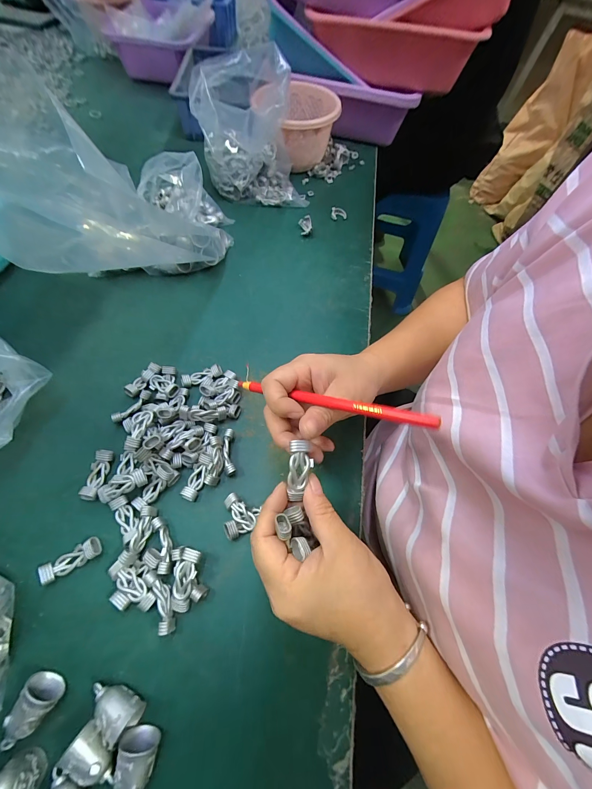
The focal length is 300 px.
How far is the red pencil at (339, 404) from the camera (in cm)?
23.0
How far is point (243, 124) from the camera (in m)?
0.371
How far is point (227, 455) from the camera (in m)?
0.290
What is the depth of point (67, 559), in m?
0.242
